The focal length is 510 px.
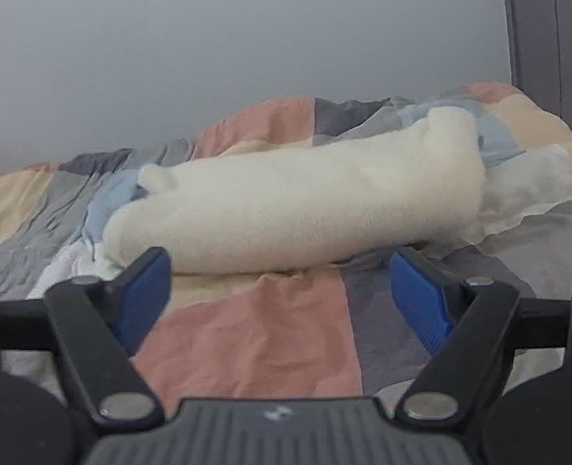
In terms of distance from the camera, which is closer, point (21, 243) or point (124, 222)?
point (124, 222)

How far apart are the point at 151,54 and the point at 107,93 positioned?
0.241m

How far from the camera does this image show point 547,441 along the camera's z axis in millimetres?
53

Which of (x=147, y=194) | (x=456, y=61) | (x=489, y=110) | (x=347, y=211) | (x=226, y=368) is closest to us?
(x=226, y=368)

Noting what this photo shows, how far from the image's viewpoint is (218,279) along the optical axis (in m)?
0.564

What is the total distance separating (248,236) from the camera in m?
0.542

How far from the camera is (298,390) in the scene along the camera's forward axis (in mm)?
412

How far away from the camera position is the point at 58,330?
0.079 metres

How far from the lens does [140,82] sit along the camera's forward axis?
1859 millimetres

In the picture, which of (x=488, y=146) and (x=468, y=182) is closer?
(x=468, y=182)

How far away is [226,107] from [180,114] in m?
0.183

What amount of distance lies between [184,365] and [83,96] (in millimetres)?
1714

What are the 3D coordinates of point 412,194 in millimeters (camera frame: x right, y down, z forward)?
(126, -35, 509)

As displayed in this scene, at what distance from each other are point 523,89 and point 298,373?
1.716 m

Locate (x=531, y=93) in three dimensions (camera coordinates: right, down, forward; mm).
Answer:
(901, -473, 1703)

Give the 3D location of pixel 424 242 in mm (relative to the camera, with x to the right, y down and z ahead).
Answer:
(143, 13, 531)

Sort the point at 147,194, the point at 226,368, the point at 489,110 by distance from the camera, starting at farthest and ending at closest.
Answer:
the point at 489,110 > the point at 147,194 > the point at 226,368

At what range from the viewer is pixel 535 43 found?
5.073 ft

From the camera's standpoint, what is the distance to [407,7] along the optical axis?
67.12 inches

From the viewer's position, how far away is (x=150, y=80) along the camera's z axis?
1857 millimetres

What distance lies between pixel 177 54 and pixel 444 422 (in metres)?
1.918

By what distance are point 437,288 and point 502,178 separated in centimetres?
54.1

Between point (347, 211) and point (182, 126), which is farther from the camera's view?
point (182, 126)
